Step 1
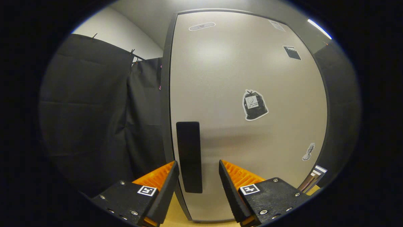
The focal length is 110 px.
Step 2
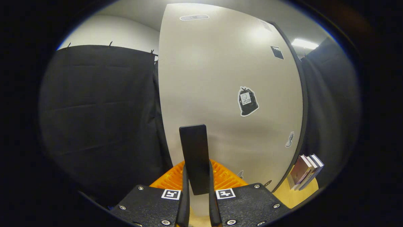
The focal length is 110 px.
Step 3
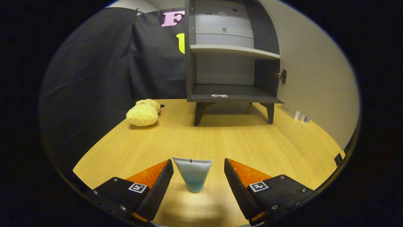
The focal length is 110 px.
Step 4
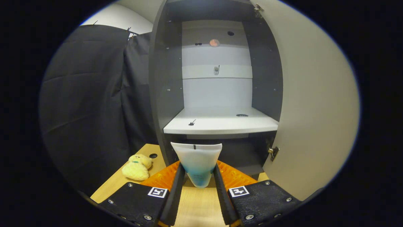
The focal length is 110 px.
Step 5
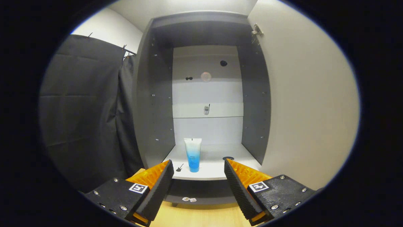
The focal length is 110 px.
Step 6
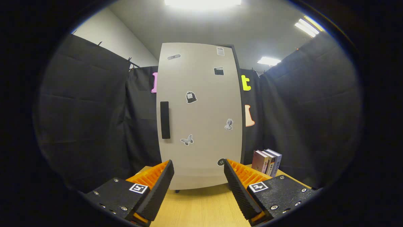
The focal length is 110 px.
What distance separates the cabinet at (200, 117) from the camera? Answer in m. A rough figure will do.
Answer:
0.37 m.
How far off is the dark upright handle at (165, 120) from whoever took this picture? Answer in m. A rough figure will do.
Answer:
0.33 m.
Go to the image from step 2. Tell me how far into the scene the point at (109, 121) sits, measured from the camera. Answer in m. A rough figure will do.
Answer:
0.65 m.
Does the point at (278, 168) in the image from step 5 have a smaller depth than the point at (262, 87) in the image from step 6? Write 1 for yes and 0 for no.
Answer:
1
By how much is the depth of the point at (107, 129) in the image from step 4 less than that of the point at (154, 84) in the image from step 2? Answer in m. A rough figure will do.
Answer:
0.49 m.
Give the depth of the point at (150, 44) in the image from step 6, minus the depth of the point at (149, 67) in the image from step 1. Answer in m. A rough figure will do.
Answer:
0.77 m.
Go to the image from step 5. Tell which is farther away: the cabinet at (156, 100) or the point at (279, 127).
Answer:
The cabinet at (156, 100).
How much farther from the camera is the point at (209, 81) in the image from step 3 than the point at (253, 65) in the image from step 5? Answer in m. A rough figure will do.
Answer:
0.26 m.
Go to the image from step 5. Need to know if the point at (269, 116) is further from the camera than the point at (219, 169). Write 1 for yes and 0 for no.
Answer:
0
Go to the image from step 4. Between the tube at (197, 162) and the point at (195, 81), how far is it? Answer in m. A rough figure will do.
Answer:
0.45 m.
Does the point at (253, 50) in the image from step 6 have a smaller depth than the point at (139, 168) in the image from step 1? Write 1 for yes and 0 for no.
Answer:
0
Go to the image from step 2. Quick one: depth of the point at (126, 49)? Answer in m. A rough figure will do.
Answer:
0.75 m.
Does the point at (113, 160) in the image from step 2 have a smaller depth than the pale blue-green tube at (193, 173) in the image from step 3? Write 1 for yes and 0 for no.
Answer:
0
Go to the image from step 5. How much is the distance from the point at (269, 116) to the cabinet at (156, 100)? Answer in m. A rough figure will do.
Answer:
0.35 m.
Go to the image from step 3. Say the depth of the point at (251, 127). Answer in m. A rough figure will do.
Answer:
0.39 m.
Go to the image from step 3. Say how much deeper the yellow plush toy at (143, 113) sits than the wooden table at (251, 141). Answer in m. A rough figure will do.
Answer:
0.06 m.
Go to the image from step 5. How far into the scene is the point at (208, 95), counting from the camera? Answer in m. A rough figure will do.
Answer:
0.50 m.
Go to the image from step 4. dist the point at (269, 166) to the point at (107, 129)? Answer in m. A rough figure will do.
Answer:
0.99 m.
